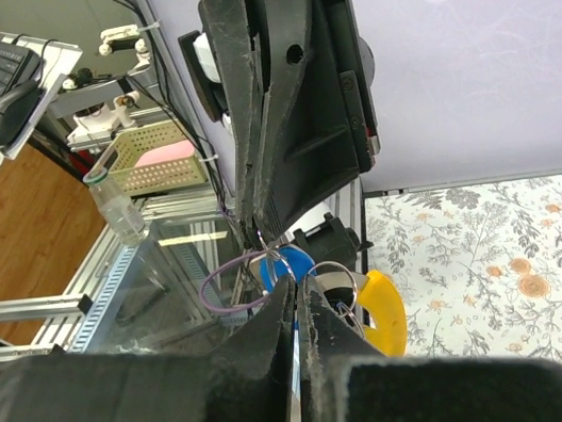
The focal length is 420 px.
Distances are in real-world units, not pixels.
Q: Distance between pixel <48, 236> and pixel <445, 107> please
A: approx. 2.011 meters
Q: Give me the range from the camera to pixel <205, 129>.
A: approx. 0.831 meters
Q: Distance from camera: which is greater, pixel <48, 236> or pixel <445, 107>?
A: pixel <48, 236>
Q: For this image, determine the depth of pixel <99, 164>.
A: approx. 1.073 meters
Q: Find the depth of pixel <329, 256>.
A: approx. 0.538 meters
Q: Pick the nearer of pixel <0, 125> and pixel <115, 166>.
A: pixel <0, 125>
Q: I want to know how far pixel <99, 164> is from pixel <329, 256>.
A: approx. 0.765 meters
